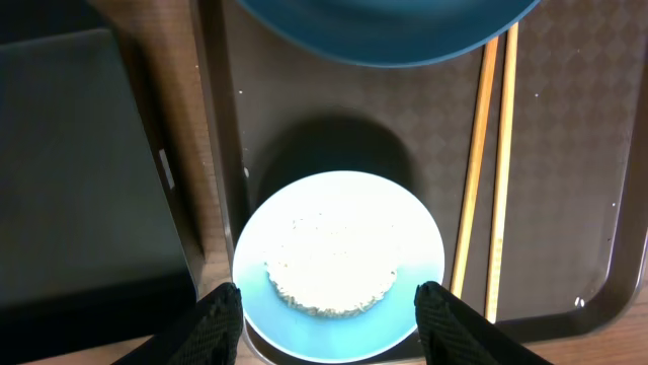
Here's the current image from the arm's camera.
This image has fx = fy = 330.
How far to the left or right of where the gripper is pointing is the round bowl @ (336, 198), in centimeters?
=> Right by 0.7 centimetres.
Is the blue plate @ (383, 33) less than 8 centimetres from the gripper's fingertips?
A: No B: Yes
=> A
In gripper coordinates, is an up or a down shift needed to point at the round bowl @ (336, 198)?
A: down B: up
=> A
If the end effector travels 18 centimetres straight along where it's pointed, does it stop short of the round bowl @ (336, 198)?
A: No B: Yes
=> A
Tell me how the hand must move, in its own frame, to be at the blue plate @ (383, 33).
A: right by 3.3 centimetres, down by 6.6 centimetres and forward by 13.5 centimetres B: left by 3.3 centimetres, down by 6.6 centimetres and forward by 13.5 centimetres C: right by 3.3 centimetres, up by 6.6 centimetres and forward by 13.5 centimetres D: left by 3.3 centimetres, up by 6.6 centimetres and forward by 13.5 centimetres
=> C
